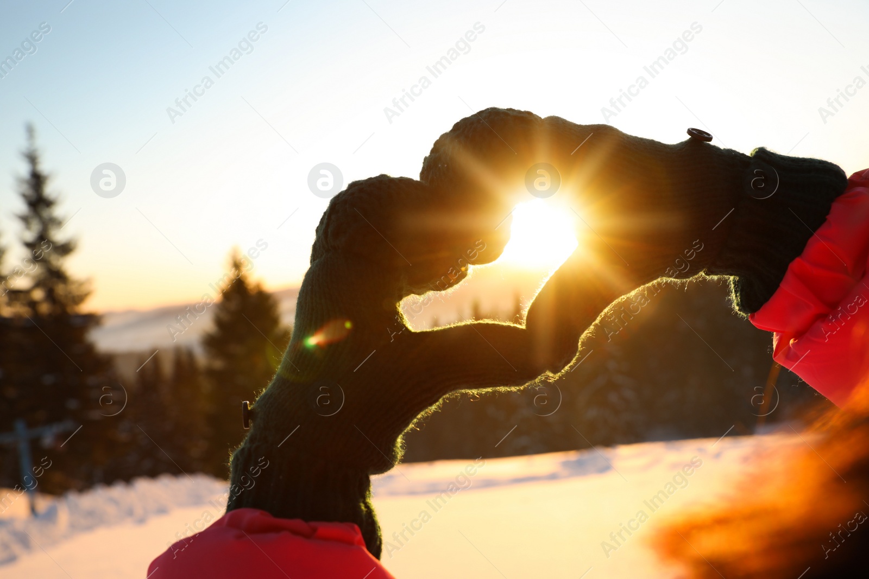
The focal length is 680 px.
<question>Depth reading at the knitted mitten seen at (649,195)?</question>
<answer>34.4 centimetres.</answer>
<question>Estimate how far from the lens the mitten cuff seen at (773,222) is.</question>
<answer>34.3 centimetres.</answer>
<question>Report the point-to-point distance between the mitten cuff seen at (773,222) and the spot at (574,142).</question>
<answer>10.8 centimetres.</answer>
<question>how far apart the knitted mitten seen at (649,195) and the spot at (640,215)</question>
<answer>1.1 centimetres.</answer>
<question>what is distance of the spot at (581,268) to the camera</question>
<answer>33.7 centimetres.</answer>
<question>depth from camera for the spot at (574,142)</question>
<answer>34.2 centimetres.</answer>
